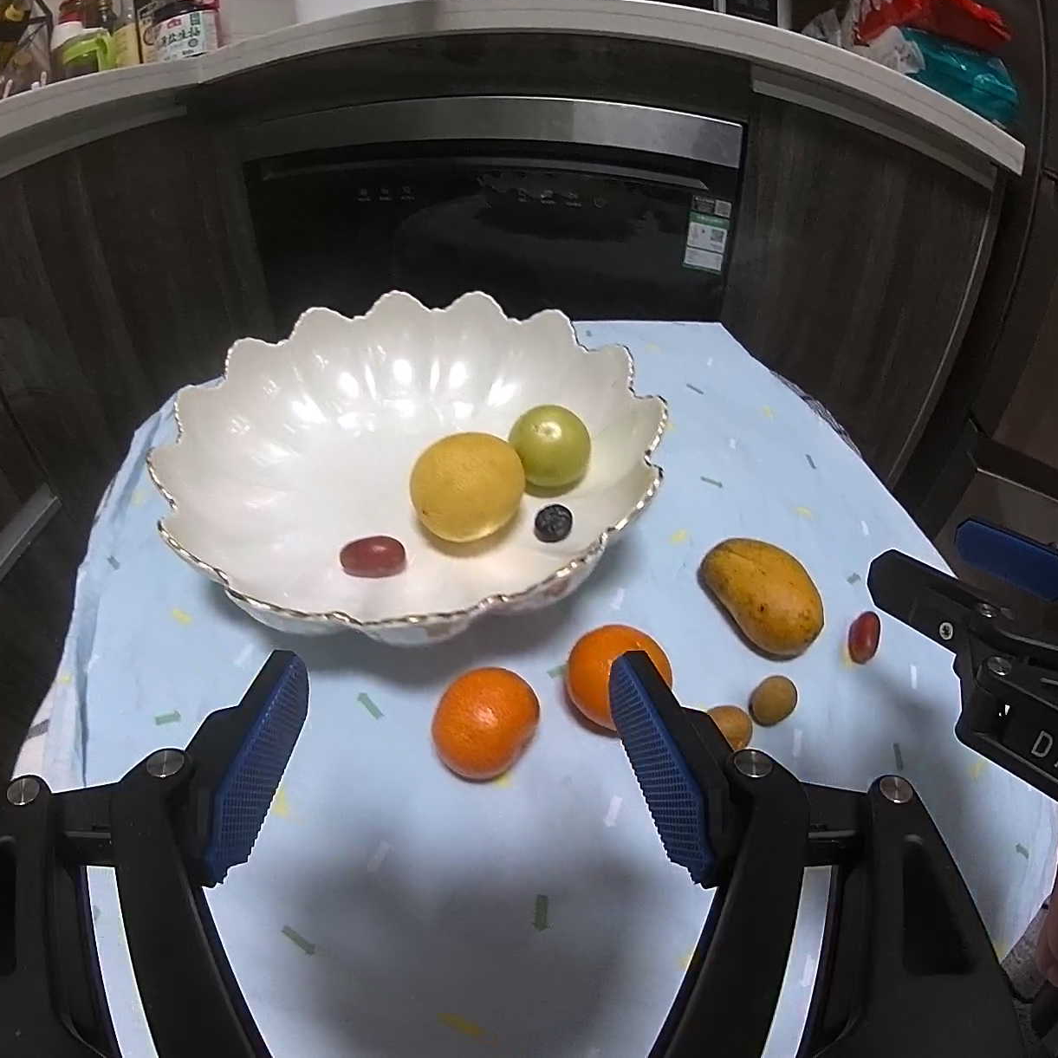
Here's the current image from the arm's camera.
The yellow lemon lies, in relation to the white scalloped bowl at (288, 461), on the right side of it in the image.
Measured along the camera's axes, the move that sends the green round fruit at (548, 438) to where the white scalloped bowl at (288, 461) is comes to 158 millimetres to the left, 6 millimetres down and 48 millimetres forward.
The horizontal direction the green round fruit at (548, 438) must move in the image to reach the dark red oval fruit at (379, 554) is left.
